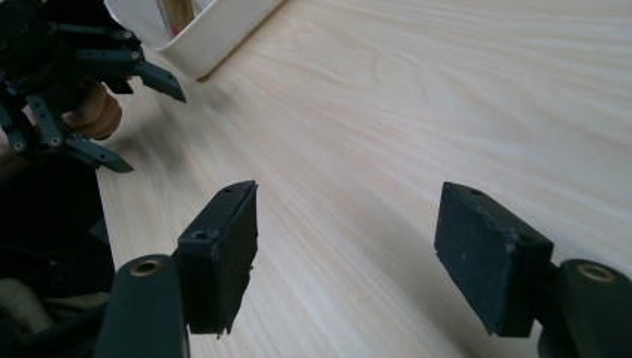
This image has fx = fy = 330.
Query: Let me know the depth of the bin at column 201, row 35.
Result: 12 inches
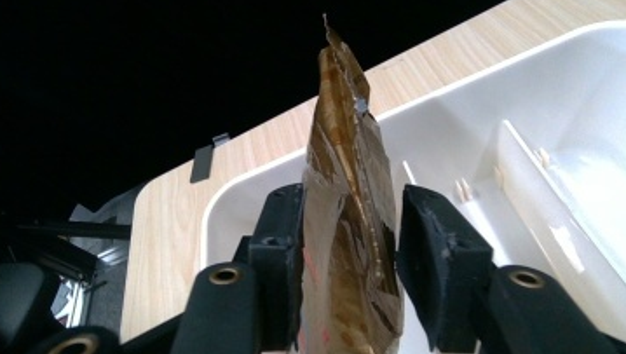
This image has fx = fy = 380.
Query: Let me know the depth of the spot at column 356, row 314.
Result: 4 inches
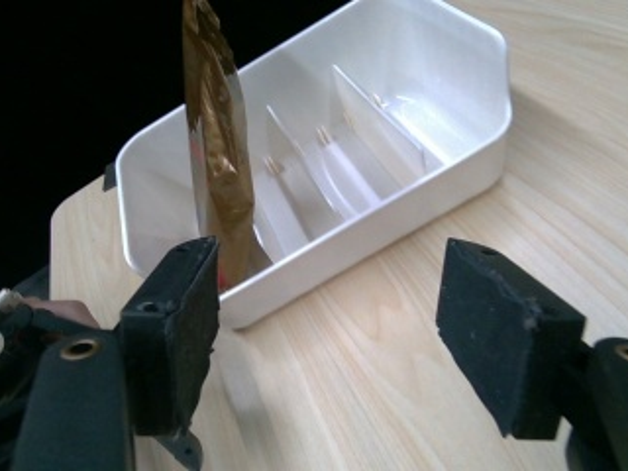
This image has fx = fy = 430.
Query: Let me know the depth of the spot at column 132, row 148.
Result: 12 inches
